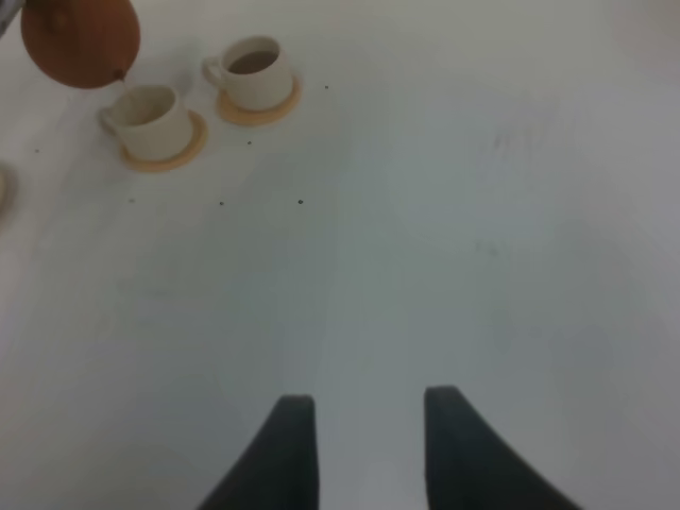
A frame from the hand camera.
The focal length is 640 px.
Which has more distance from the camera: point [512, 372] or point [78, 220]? Point [78, 220] is further.
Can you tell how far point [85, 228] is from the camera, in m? Its depth is about 0.520 m.
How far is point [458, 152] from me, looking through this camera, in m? Roughly 0.500 m from the viewpoint.
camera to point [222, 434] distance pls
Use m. It's 0.385 m away.
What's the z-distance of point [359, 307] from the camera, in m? I'd estimate 0.423 m.
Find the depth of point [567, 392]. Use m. Estimated at 0.363 m.
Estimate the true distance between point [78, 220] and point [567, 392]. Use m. Roughly 0.394 m in a straight line.
